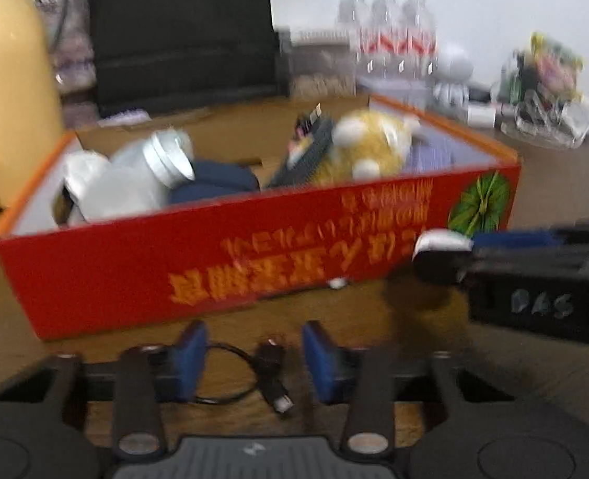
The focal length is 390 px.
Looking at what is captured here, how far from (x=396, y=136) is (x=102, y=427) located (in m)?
0.244

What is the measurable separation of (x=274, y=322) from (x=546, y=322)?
14.1cm

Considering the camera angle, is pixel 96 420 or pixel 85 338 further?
pixel 85 338

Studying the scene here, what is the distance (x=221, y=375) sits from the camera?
17.6 cm

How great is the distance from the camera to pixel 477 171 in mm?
219

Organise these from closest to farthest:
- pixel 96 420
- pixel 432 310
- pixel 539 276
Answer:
pixel 539 276 < pixel 96 420 < pixel 432 310

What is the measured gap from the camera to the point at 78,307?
0.180 m

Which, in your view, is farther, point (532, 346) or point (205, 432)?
point (532, 346)

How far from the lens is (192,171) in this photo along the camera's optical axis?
0.920ft

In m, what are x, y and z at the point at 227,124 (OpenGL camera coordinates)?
(-0.067, 0.117, -0.379)

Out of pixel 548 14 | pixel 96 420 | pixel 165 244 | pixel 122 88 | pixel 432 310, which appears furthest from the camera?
pixel 548 14

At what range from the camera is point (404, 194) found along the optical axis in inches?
8.22

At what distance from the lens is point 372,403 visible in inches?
2.93

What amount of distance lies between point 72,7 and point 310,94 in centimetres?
36.6

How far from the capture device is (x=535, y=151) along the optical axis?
1.609ft

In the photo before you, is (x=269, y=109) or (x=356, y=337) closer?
(x=356, y=337)

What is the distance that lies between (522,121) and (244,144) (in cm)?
53.0

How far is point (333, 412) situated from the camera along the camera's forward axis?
158 mm

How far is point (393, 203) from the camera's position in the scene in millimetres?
209

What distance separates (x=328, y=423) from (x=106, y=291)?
0.125 m

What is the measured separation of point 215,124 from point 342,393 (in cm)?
33.4

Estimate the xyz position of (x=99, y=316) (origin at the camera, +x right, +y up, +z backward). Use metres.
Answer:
(-0.104, -0.042, -0.187)

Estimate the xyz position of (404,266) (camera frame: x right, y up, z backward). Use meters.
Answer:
(0.070, -0.017, -0.241)
